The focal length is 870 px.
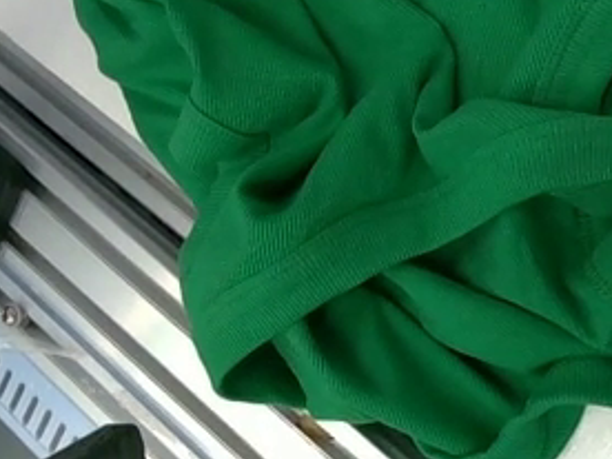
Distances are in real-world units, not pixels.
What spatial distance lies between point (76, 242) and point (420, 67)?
7.81 inches

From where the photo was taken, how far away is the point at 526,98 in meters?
0.302

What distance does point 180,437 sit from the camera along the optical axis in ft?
1.312

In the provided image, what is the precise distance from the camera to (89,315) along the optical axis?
1.415 feet

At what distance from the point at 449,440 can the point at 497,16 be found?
0.153 m

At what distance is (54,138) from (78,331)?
0.329 feet

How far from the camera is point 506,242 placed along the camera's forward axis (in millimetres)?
298

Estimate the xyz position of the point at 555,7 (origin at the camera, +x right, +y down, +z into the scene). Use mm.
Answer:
(84, -74, 295)

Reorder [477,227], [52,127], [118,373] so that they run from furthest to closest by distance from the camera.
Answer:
[52,127], [118,373], [477,227]

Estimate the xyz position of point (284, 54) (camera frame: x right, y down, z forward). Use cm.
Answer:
(-0.7, -6.5, 34.1)

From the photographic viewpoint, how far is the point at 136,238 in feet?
1.370

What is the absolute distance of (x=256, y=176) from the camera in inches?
13.01

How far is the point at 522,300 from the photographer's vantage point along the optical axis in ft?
0.964

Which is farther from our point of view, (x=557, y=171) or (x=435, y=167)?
(x=435, y=167)

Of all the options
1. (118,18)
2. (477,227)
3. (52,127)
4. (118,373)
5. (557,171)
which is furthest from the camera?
(52,127)

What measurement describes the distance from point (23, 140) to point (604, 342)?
1.004 ft

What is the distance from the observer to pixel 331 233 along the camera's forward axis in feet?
1.013

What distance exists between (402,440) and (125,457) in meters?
0.222

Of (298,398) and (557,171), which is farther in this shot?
(298,398)

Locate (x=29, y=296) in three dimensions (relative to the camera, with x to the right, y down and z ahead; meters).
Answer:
(-0.137, 0.034, 0.450)

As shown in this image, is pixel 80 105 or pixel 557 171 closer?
pixel 557 171

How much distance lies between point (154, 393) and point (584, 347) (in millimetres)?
209

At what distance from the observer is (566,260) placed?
295 mm
